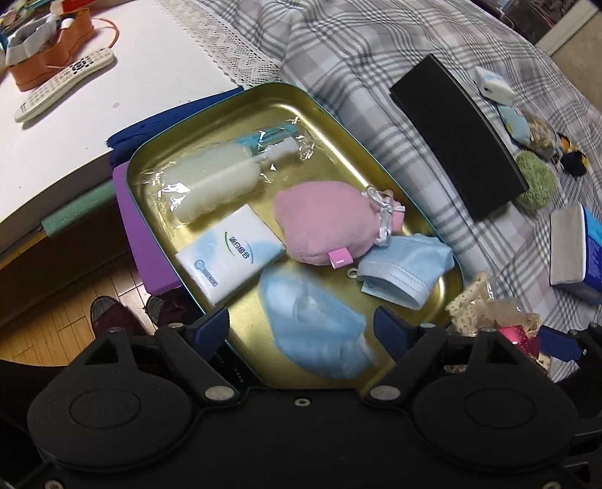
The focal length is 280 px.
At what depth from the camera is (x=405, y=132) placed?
25.1 centimetres

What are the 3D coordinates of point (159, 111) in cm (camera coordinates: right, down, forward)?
(-17.2, -15.9, 27.5)

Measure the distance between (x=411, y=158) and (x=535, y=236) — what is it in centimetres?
18.1

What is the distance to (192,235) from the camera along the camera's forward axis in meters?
0.222

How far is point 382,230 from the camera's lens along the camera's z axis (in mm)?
215

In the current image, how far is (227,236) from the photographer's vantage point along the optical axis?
0.207m

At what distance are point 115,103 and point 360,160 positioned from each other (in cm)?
31.2

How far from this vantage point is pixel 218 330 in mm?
124

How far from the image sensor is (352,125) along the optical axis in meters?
0.259

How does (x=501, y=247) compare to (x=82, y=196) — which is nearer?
(x=501, y=247)

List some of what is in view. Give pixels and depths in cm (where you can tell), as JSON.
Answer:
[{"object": "folded blue mask", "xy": [403, 271], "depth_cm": 19.6}, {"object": "gold tin tray", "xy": [292, 91], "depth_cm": 26.8}, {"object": "white table", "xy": [132, 49], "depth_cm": 29.3}, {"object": "wrapped sponge brush", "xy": [215, 184], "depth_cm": 21.8}, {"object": "remote", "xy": [64, 83]}, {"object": "pink pouch", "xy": [320, 226], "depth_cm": 19.9}]

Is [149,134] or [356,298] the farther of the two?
[149,134]

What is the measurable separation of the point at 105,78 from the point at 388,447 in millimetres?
463

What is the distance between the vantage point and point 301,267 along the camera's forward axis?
22.4cm

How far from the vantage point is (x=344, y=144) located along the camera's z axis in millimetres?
272

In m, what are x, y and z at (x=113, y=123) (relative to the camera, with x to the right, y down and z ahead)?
(-0.228, -0.146, 0.257)

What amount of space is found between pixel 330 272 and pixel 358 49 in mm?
248

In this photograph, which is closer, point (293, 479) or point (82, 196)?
point (293, 479)
